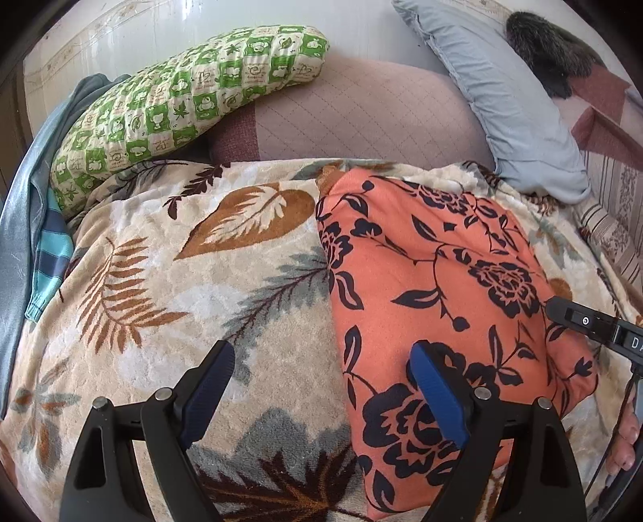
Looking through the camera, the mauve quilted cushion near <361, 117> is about 0.345 meters away.
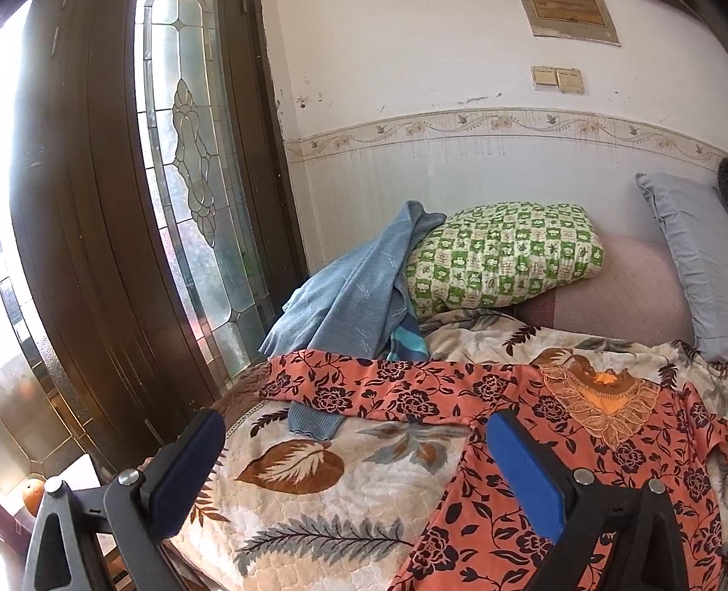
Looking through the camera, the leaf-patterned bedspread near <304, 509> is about 0.330 meters away.
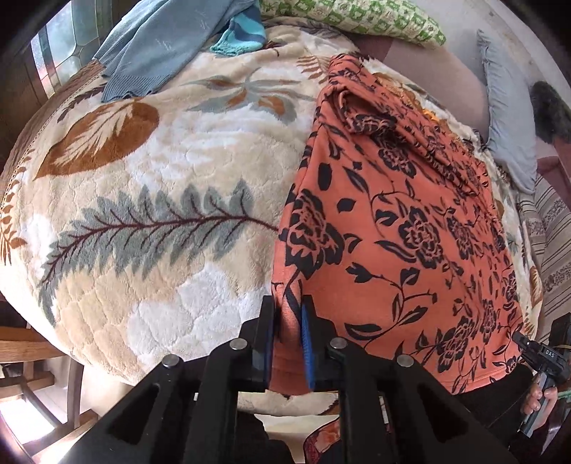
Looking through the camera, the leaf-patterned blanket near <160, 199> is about 0.146 meters away.
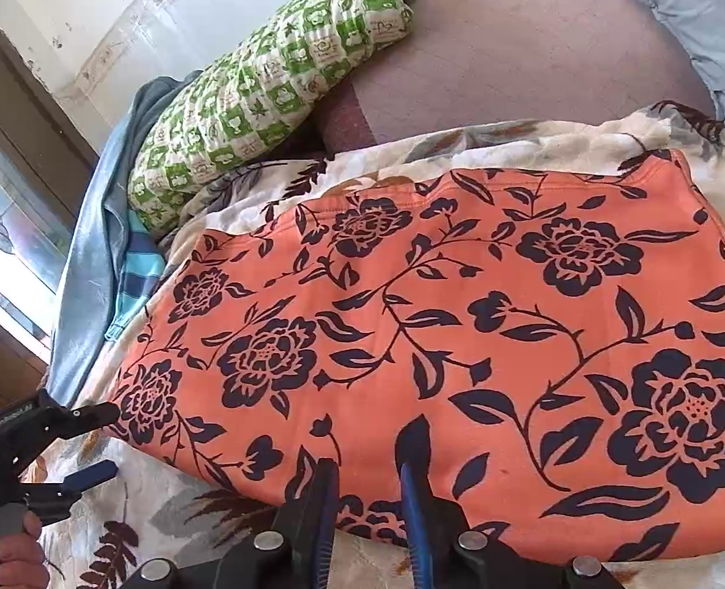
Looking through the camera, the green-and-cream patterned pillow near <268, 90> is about 0.414 meters away.
